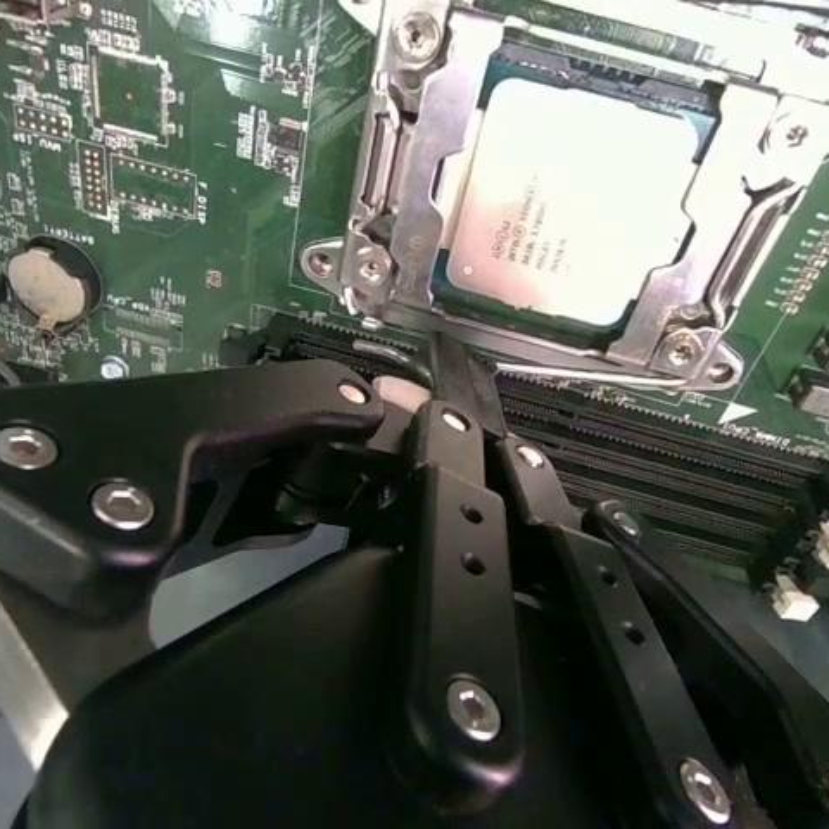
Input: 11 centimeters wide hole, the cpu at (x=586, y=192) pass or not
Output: yes
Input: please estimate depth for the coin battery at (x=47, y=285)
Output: 16.8 centimeters
